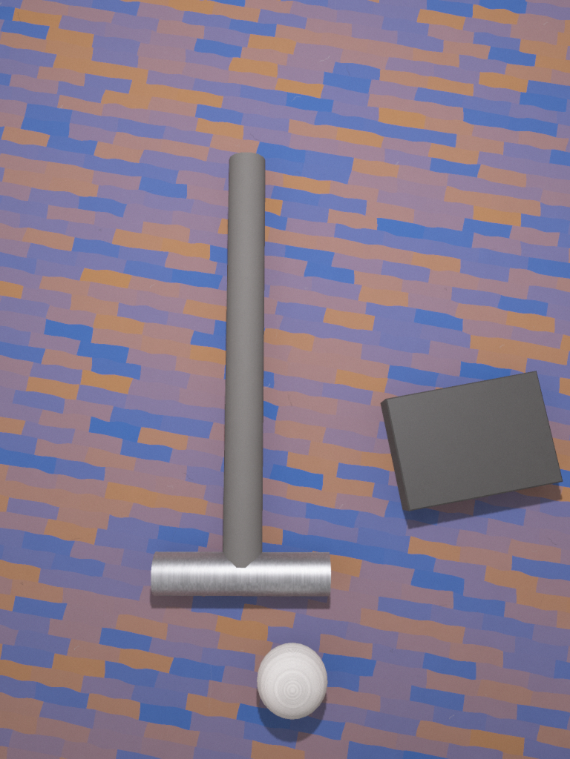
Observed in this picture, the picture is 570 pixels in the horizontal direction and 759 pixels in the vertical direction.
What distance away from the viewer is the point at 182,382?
483 millimetres

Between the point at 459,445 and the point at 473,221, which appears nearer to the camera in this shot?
the point at 459,445

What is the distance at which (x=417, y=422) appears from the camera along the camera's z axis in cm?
45.3

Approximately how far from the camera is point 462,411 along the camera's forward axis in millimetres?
454

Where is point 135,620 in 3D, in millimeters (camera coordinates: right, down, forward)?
(-96, 155, 461)

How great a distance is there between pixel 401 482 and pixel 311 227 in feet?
0.607

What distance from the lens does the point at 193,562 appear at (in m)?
0.444

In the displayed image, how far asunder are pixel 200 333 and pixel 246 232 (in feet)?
0.246

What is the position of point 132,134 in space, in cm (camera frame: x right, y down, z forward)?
(-10.8, -17.3, 50.8)

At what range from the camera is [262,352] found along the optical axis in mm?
469

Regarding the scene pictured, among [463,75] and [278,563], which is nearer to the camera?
[278,563]

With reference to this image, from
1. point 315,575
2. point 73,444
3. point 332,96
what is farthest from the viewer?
point 332,96

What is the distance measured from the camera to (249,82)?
1.687ft

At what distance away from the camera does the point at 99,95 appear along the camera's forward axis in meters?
0.513

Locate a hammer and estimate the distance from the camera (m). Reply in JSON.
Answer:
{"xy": [243, 430], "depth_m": 0.453}

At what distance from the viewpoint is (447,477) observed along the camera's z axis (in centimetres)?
44.8

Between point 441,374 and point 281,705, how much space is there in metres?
0.231

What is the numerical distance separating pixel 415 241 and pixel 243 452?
189 mm
